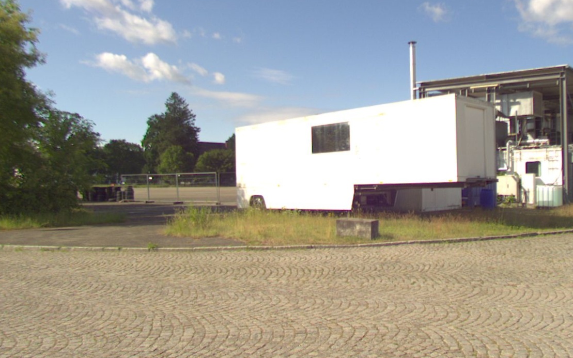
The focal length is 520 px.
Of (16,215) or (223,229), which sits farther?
(16,215)

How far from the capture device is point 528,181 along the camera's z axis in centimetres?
2537

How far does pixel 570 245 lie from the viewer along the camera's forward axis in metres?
11.7

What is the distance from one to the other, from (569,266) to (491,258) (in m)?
1.51

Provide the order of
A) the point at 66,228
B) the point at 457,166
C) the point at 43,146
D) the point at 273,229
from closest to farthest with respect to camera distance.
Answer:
1. the point at 457,166
2. the point at 273,229
3. the point at 66,228
4. the point at 43,146

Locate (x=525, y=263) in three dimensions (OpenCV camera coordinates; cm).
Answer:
(461, 158, 961)

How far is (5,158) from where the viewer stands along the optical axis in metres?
20.6

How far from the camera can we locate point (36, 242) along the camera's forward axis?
13.9m

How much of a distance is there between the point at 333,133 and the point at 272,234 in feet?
24.8

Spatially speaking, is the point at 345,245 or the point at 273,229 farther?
the point at 273,229

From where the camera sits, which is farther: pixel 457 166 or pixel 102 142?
pixel 102 142

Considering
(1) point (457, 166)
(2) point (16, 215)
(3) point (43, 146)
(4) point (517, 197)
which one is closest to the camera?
(1) point (457, 166)

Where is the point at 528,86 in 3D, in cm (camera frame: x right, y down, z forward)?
(1245, -460, 2546)

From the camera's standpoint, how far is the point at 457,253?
36.0 feet

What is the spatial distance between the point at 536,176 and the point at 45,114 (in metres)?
22.6

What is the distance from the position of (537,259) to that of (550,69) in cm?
1831

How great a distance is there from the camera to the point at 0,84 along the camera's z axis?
20.0 metres

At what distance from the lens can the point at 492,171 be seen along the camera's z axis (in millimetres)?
15453

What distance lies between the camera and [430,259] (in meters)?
10.4

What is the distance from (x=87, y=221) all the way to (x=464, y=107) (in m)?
14.1

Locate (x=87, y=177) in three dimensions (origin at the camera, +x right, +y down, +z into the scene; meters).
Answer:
(-8.06, -0.06, 21.82)

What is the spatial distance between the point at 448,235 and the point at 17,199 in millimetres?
15645

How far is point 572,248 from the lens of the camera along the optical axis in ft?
36.6
